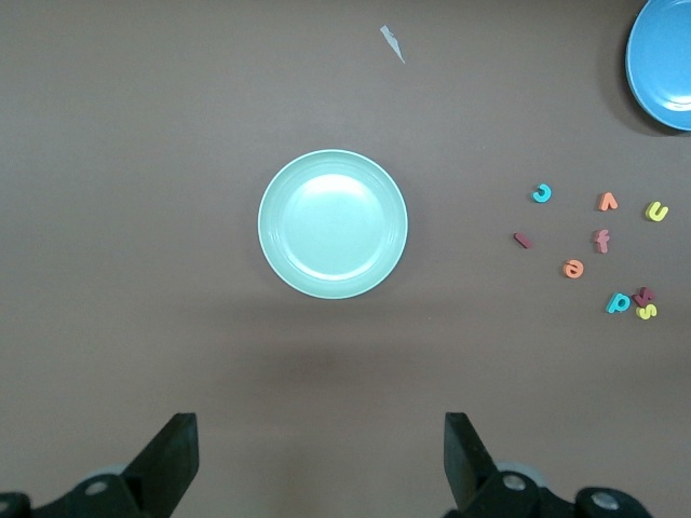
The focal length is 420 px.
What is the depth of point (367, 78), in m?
0.553
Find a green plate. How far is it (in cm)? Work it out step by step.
Location: (332, 209)
Opposite edges: (258, 224), (407, 224)
Size in the image = 407 - 258 = 149 px
Physical size ≈ 19.7 cm
Distance = focal length × physical size / size in the image = 420 × 19.7 / 149 = 55.5 cm
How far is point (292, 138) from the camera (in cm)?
56.1
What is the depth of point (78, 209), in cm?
56.4
